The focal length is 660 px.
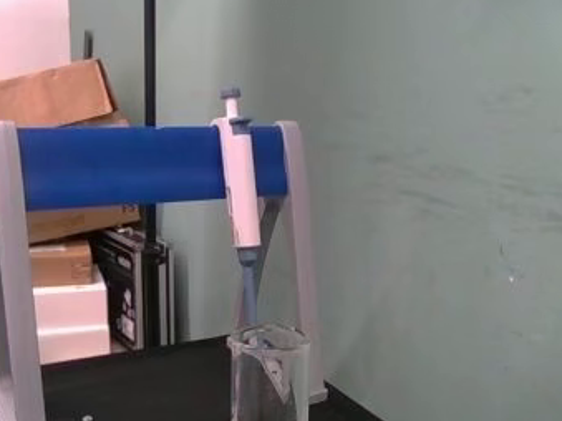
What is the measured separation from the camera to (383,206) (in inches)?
40.65

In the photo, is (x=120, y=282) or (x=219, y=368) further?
(x=120, y=282)

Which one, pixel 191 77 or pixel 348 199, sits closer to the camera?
pixel 348 199

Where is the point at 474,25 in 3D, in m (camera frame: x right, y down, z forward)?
(0.242, -0.232, 0.859)

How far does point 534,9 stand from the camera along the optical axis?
0.784 m

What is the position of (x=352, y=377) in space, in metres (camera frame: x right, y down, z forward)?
(0.123, 0.292, 1.138)

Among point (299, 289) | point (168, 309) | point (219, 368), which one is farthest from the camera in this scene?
point (168, 309)

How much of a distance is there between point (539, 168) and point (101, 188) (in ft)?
1.690

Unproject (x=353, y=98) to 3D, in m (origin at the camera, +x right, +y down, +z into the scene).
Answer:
(0.114, -0.177, 1.071)

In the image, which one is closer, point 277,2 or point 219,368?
point 219,368

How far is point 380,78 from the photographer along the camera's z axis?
1.014 metres

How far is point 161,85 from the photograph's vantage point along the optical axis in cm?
174.1

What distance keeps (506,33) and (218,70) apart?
761 millimetres

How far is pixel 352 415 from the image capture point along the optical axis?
0.633 meters

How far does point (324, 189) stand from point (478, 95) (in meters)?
0.366

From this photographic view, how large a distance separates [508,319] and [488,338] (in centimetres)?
4.5

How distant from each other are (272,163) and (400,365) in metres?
0.515

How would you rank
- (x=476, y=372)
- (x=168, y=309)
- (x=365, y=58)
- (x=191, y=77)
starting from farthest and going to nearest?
(x=168, y=309), (x=191, y=77), (x=365, y=58), (x=476, y=372)

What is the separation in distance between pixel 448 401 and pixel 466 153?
356 mm

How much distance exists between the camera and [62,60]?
2.471 meters

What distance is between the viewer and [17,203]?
1.636 feet

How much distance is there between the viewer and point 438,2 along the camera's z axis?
90.7cm

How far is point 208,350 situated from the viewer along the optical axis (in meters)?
0.769
